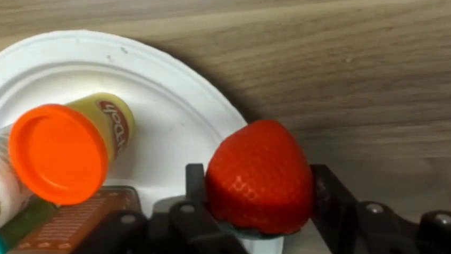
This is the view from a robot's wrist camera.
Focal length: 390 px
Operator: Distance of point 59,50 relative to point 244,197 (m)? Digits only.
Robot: 0.128
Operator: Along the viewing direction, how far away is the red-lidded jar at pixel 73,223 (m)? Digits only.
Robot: 0.198
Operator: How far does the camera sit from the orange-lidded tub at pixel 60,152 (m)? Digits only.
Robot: 0.184
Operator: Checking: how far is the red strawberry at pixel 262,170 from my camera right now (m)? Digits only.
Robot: 0.149
